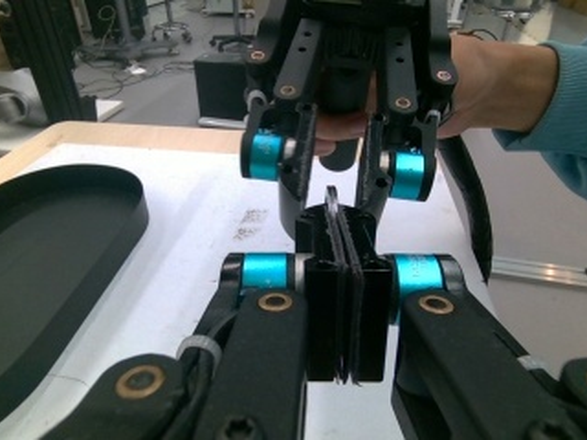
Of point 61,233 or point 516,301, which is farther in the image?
point 516,301

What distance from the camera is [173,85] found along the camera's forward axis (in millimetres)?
2633

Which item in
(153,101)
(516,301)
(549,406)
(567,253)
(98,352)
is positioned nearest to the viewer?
(549,406)

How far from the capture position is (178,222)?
39.3 centimetres

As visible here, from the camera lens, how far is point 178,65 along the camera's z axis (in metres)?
3.002

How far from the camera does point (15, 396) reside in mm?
236

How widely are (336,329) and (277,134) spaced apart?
0.286 feet

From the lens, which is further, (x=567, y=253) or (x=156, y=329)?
(x=567, y=253)

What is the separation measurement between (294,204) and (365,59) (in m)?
0.087

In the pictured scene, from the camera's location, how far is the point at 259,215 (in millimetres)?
406

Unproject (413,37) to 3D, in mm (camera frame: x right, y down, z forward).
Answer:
(53, -81, 176)

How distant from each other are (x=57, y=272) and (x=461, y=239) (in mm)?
365

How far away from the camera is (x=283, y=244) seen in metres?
0.369

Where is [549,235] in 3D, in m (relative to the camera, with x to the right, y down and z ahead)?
(0.946, 0.058, 1.463)

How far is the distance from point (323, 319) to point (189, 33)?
4023mm

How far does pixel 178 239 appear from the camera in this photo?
37.2 cm

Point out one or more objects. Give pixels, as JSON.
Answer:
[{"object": "thin metal ring", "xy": [332, 204]}]

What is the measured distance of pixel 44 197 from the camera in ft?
1.383
